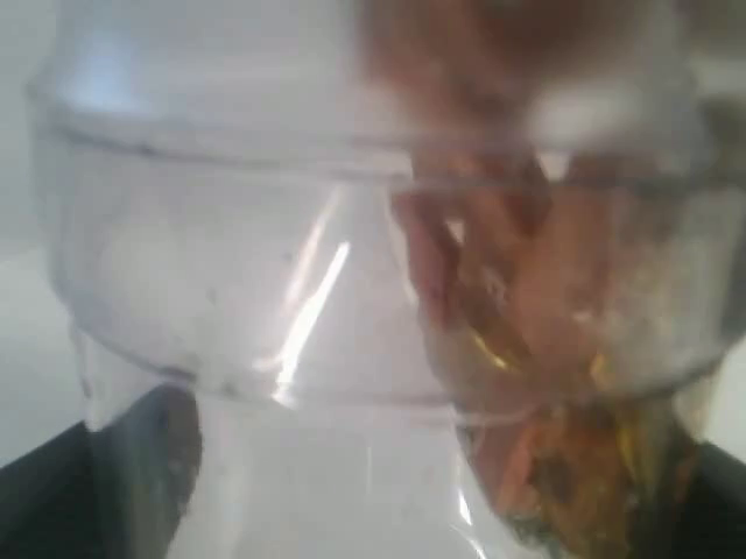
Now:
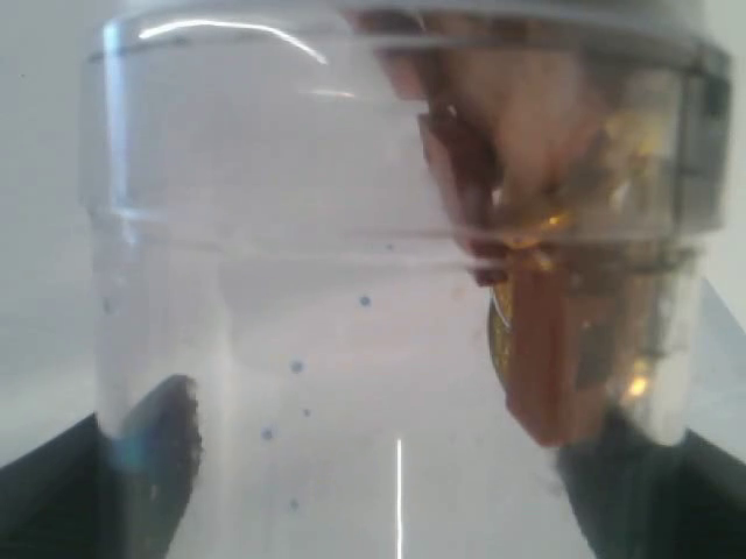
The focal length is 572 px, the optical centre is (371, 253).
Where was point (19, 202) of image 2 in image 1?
out of view
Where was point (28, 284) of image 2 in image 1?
out of view
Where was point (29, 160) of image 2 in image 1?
out of view
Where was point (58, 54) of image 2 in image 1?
out of view
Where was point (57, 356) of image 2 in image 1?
out of view
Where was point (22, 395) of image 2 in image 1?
out of view
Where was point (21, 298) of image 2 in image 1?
out of view
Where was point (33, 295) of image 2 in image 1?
out of view
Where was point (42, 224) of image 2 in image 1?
out of view
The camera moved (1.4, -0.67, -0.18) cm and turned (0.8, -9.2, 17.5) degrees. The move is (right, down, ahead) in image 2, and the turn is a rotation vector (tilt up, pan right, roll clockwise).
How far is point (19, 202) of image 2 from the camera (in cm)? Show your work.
In image 1: out of view, so can't triangulate
Depth by eye ≈ 40.3 cm
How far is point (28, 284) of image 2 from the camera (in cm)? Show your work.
In image 1: out of view, so can't triangulate
Depth by eye ≈ 40.0 cm
